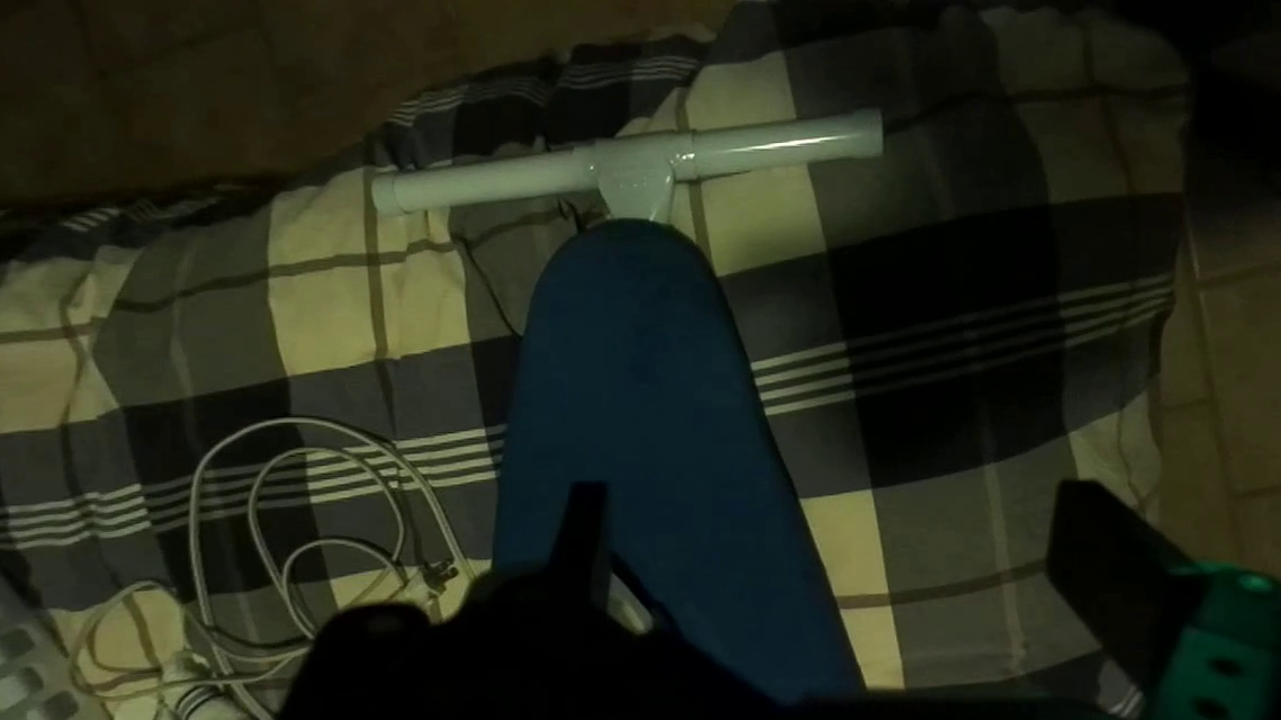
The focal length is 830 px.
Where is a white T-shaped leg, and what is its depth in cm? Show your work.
Location: (630, 168)
Endpoints: (378, 211), (880, 152)
Span in the image = √((880 - 378)² + (211 - 152)²) = 505 px
Physical span ≈ 34.5 cm
Depth = focal length · physical span / span in the image = 830 · 34.5 / 505 = 56.7 cm
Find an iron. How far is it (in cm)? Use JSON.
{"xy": [630, 604], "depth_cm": 55.9}
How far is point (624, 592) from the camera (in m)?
0.558
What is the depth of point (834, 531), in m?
0.548
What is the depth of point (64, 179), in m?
1.343
